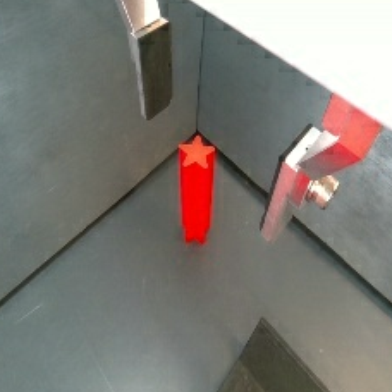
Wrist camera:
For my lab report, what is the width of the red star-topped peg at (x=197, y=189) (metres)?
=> The red star-topped peg at (x=197, y=189): about 0.034 metres.
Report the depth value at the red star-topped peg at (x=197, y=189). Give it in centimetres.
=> 27.2 centimetres, roughly.
